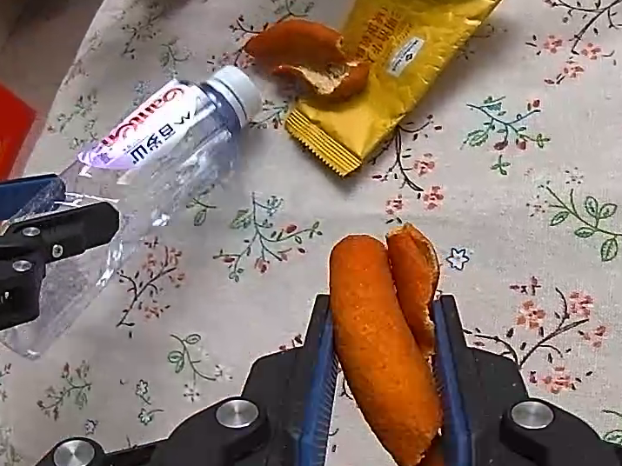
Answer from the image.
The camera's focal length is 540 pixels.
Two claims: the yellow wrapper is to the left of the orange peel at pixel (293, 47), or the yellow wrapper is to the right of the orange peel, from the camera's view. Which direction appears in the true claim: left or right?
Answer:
right
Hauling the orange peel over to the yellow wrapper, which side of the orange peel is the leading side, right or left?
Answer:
right
